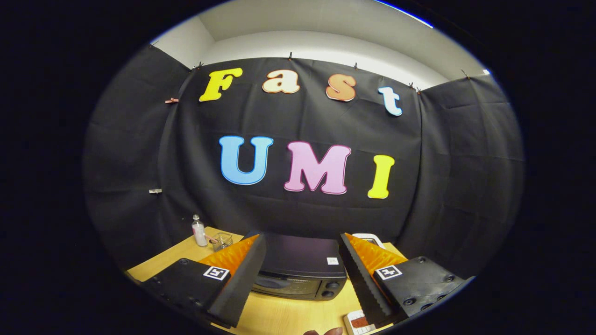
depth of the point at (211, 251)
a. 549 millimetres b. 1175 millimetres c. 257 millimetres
a
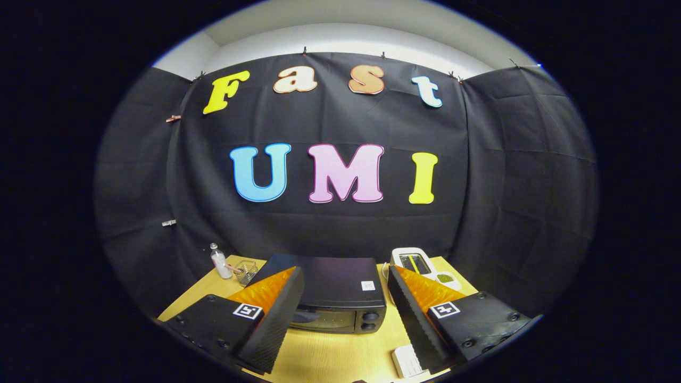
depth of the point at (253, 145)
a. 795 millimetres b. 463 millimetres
a
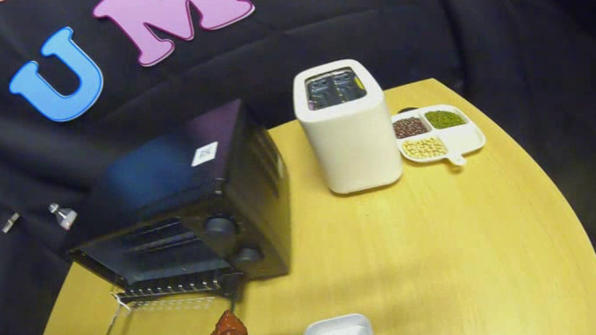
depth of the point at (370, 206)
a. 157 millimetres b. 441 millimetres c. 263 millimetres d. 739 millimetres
b
